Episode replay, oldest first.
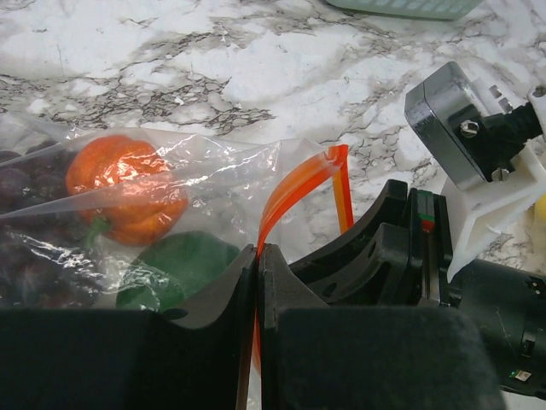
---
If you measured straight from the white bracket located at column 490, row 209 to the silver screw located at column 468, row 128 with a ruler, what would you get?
1.3 in.
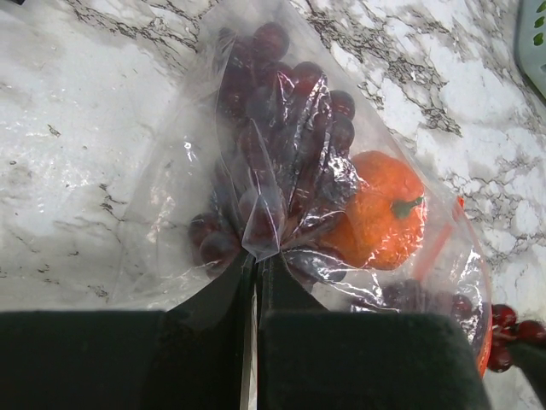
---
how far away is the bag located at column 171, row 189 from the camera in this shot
7.2 in.
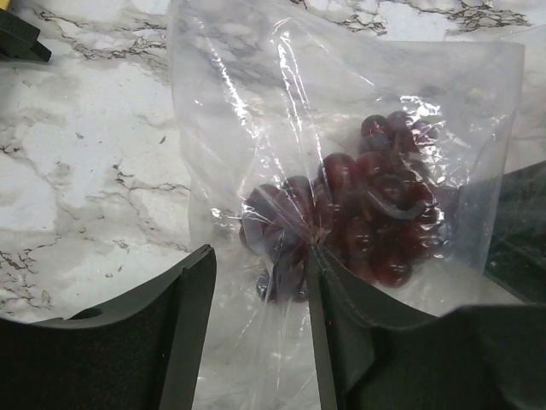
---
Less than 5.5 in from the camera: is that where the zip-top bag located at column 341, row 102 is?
No.
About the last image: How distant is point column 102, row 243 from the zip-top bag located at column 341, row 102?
7.4 in.
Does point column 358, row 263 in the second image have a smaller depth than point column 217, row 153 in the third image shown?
Yes.
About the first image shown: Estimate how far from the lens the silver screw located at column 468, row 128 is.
4.4 in.
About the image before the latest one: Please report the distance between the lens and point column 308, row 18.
9.4 in.
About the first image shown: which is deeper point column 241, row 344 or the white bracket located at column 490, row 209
The white bracket located at column 490, row 209.
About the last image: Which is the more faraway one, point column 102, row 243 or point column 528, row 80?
Point column 528, row 80.
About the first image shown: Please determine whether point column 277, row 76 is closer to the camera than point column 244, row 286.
No.
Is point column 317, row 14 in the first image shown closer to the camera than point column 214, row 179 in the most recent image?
No.
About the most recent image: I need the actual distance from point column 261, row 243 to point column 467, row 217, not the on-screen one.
4.5 in.
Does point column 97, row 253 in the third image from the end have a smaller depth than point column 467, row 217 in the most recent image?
No.
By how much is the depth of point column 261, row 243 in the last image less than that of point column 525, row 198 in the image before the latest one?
9.4 in.
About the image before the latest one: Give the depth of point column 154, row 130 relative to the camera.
7.1 in.
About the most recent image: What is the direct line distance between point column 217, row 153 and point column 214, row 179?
0.7 in.
